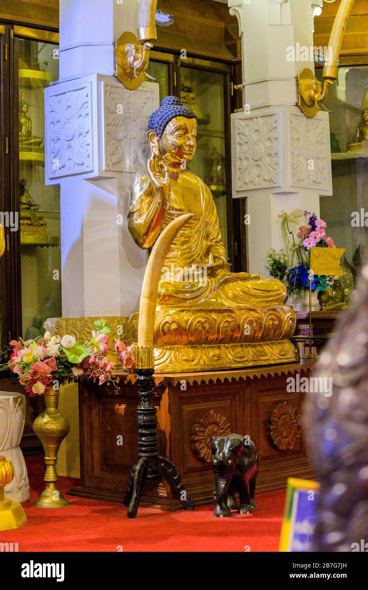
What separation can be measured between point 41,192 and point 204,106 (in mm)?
1702

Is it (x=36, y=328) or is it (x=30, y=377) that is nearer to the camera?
(x=30, y=377)

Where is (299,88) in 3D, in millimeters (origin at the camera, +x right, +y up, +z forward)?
(785, 1401, 5430)

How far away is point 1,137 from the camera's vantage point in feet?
17.1

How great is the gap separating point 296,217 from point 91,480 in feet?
7.97

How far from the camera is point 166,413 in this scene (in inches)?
144

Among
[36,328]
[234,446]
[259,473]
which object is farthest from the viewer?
[36,328]

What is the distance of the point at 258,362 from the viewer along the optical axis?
13.8 ft

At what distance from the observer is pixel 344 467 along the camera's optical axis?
50 centimetres

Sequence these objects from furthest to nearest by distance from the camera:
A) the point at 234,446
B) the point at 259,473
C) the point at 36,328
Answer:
the point at 36,328 → the point at 259,473 → the point at 234,446

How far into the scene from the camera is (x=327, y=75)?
538cm

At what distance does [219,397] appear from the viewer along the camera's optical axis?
3869mm

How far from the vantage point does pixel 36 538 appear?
305 cm

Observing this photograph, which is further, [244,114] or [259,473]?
[244,114]

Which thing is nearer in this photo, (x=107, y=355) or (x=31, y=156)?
(x=107, y=355)

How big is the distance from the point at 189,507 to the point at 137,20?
9.00ft

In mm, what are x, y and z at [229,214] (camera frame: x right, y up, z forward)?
(369, 654, 6469)

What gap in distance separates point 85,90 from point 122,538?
2466 millimetres

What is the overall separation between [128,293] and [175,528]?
1.61 meters

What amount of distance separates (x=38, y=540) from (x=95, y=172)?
207 cm

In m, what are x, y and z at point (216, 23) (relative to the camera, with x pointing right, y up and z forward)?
(0.26, 2.18, 6.43)

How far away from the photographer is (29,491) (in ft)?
13.0

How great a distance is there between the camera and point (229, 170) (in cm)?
651
